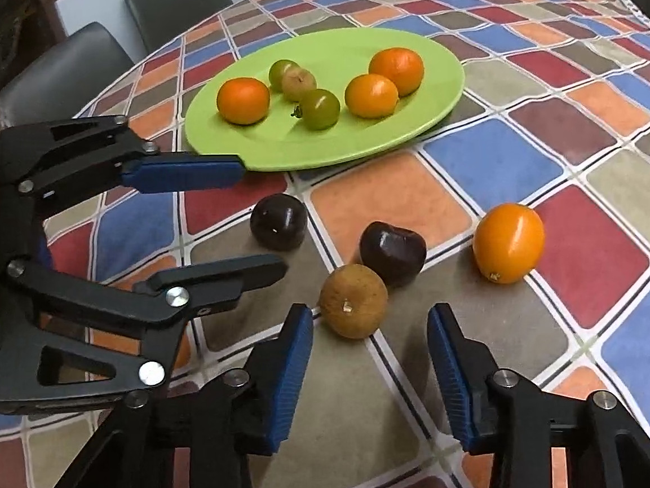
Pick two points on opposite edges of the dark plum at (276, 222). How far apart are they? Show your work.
Actual size ≈ 2.9 cm
Edges: (249, 219), (307, 226)
Apparent size = √((307 − 249)² + (226 − 219)²) = 58 px
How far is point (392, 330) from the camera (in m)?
0.139
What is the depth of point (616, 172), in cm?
18.5
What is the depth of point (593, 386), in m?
0.109
